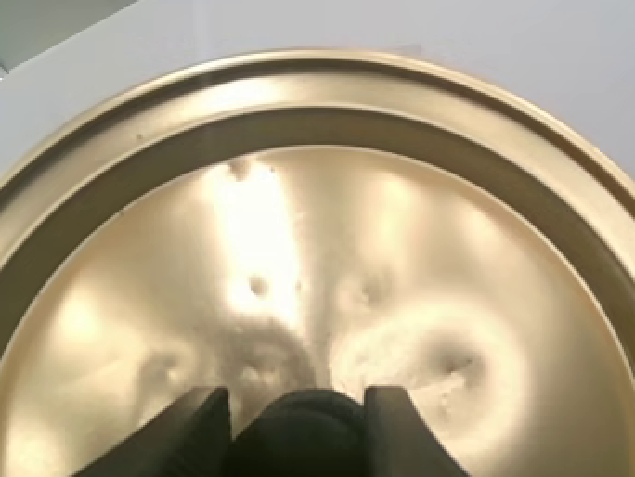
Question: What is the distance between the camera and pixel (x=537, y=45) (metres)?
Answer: It's roughly 0.319 metres from the lens.

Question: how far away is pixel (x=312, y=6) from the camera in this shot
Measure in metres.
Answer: I'd say 0.324 metres.

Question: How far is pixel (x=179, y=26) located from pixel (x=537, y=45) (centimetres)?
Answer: Just about 16.0 centimetres.

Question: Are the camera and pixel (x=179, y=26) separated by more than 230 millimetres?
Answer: Yes.

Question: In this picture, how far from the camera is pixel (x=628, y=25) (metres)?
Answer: About 0.319 metres from the camera.

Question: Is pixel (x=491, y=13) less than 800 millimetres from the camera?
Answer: Yes.

